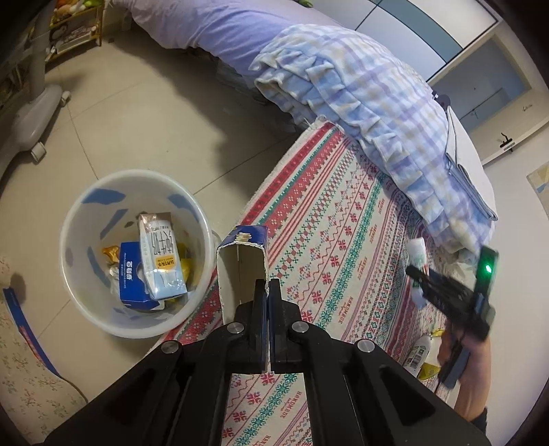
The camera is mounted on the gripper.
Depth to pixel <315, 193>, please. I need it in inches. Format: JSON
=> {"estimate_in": 11.8}
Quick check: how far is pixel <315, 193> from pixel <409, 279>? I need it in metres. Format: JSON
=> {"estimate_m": 0.247}
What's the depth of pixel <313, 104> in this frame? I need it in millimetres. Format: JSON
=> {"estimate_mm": 369}
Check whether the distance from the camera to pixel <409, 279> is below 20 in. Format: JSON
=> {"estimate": true}
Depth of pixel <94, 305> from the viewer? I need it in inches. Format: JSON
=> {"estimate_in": 6.8}
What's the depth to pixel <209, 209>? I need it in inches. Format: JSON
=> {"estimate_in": 22.8}
